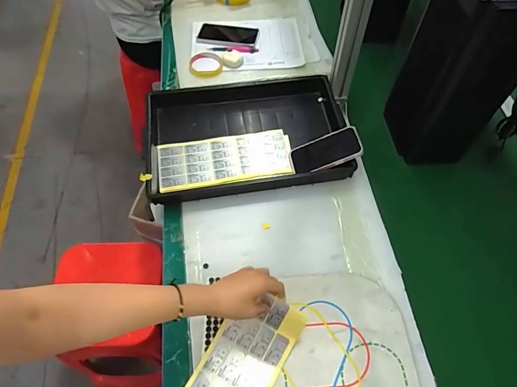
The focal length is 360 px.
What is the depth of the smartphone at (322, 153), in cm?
76.7
